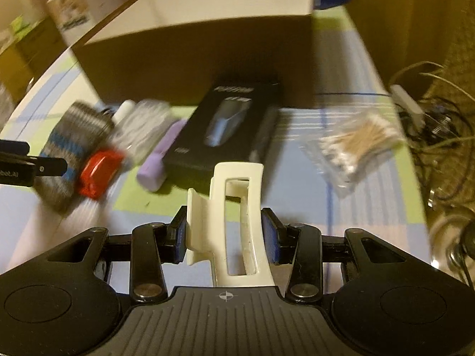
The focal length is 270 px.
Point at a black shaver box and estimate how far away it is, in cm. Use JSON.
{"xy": [231, 125], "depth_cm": 25.3}
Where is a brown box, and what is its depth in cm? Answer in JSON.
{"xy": [183, 35], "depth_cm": 27.1}
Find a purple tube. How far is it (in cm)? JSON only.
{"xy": [152, 174], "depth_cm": 25.8}
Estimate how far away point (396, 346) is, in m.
0.03
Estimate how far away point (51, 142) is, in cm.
30.1
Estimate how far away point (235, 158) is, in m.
0.23
